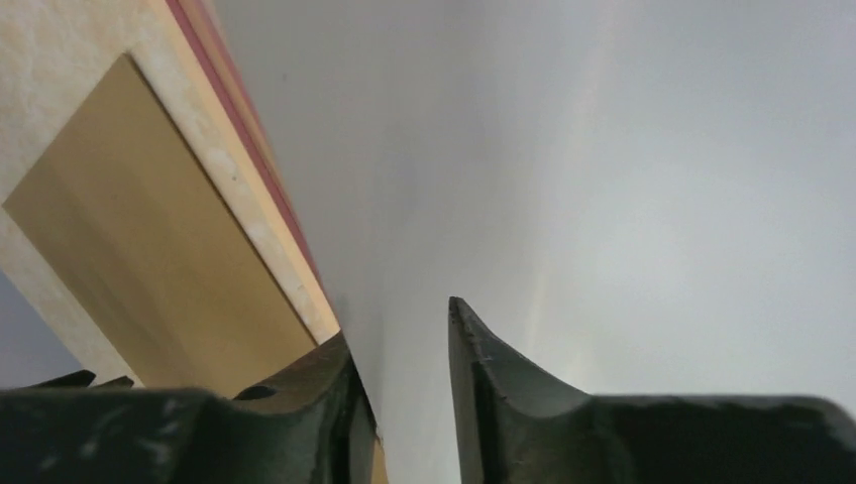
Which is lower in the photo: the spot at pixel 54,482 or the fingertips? The spot at pixel 54,482
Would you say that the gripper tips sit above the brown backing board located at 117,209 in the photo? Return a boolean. False
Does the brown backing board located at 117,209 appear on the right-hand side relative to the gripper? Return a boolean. False
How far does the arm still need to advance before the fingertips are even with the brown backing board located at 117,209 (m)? ~0.192 m
